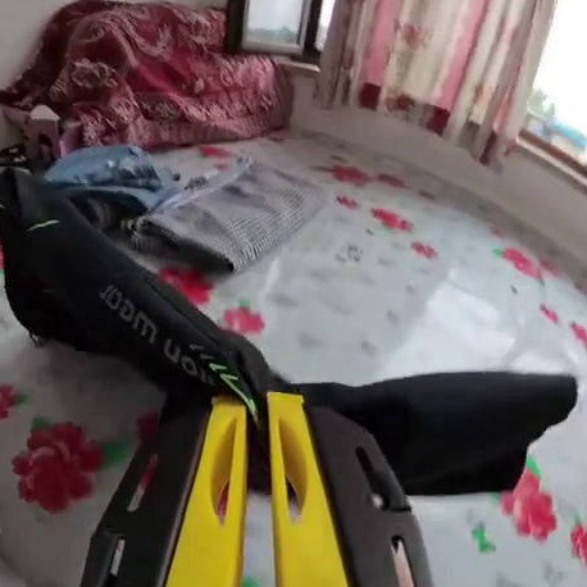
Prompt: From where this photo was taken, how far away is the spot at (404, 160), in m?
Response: The spot at (404, 160) sits about 1.60 m away.

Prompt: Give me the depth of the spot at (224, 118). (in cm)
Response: The depth is 146 cm.

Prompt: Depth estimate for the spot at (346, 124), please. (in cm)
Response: 164 cm from the camera.

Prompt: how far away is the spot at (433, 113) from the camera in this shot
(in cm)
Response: The spot at (433, 113) sits about 140 cm away.

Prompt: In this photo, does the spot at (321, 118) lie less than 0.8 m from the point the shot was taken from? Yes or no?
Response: no

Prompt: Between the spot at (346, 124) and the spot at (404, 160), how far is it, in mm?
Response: About 302 mm apart.

